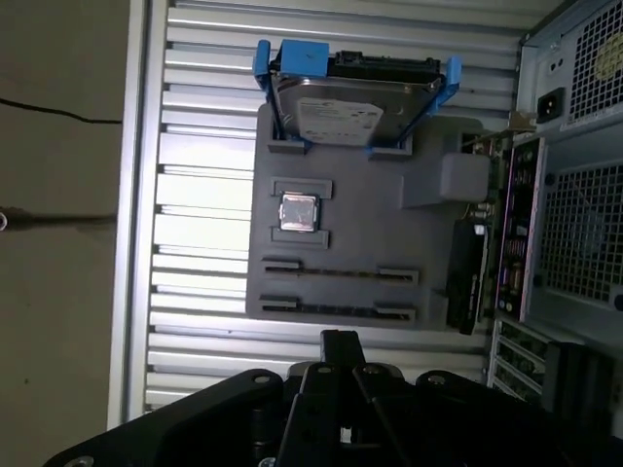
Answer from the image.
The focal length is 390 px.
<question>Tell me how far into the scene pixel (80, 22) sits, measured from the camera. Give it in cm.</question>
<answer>~113.0 centimeters</answer>
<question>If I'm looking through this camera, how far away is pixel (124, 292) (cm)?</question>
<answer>~37.4 centimeters</answer>
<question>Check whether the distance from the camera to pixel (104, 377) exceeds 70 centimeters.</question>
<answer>yes</answer>
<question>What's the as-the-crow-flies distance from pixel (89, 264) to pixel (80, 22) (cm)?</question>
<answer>~71.9 centimeters</answer>
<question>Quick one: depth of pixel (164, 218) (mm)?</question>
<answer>~374 millimeters</answer>
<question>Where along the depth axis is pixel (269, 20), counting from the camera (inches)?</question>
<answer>~14.5 inches</answer>
